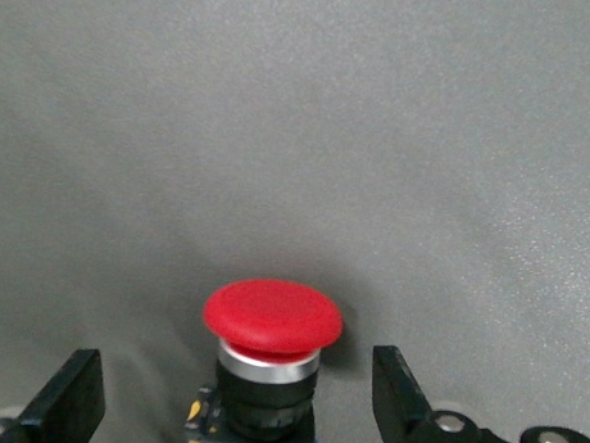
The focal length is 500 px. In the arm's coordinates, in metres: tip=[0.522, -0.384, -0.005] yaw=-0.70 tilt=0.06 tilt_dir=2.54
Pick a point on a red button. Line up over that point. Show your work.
Red button: pixel (269, 364)
Going straight down, the gripper lands at: (239, 383)
Gap right in the image ≈ 0.012 m
Gap up in the image ≈ 0.022 m
Image right, in the arm's axes = (cos(yaw), sin(yaw)) = (cos(-0.70), sin(-0.70)) = (0.765, -0.644)
Image up, in the arm's axes = (-sin(yaw), cos(yaw)) = (0.644, 0.765)
Move = gap right · image right + gap up · image up = 0.012 · (0.765, -0.644) + 0.022 · (0.644, 0.765) = (0.023, 0.009) m
New position = tip + move = (0.522, -0.384) + (0.023, 0.009) = (0.545, -0.375) m
Length of the move = √(0.023² + 0.009²) = 0.025 m
Already lined up (within 0.02 m)? 0.025 ≥ 0.02, so no
